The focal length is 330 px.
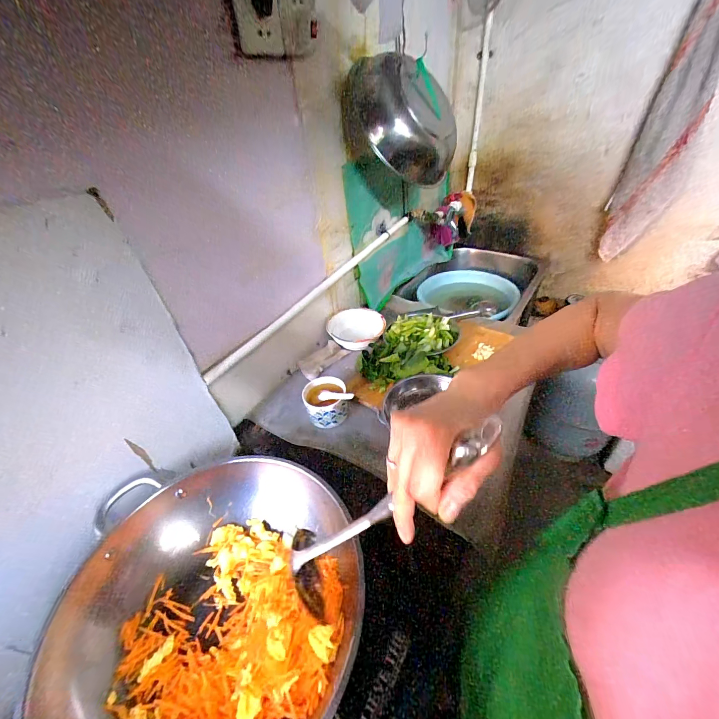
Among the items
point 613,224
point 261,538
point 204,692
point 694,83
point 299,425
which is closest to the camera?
point 204,692

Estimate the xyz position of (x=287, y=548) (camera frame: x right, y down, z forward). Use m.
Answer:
(-0.104, 0.274, 0.484)

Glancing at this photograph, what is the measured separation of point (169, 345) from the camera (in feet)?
1.814

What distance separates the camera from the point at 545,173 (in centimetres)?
114.2

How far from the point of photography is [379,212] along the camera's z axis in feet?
3.328

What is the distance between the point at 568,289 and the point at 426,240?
56.5 cm

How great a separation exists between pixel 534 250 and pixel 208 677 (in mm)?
1446

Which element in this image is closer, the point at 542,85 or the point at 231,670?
the point at 231,670

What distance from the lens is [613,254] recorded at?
3.611ft

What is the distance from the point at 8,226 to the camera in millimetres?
384

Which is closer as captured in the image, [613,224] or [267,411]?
[267,411]

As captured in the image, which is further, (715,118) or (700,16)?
(715,118)

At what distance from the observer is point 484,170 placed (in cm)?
119.5

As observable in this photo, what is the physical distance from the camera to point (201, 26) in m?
0.382

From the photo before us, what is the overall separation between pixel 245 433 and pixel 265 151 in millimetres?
553

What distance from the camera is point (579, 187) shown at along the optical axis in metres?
1.165

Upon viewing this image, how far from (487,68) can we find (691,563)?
146.3cm

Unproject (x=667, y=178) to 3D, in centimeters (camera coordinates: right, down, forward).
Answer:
(87.6, -51.4, 94.7)

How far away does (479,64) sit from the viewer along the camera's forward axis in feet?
3.593

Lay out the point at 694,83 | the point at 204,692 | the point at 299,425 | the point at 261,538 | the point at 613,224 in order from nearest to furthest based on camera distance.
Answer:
the point at 204,692, the point at 261,538, the point at 299,425, the point at 694,83, the point at 613,224

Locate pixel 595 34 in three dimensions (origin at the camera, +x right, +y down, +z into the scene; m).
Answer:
(0.565, -0.780, 0.799)

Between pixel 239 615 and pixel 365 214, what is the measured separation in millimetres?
983

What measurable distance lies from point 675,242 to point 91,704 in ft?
5.256
